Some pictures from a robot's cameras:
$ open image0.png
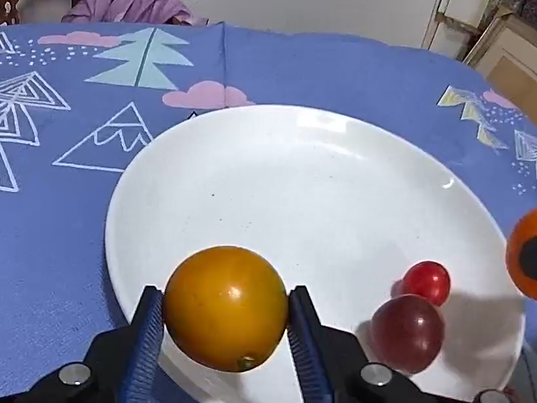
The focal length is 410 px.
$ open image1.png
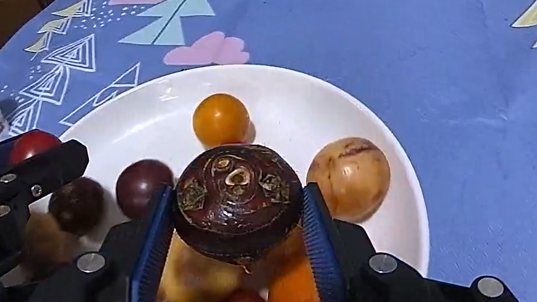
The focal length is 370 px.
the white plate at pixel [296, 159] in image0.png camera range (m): 0.30
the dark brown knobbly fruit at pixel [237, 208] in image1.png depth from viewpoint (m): 0.11
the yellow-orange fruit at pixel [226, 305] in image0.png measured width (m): 0.03
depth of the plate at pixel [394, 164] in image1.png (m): 0.18
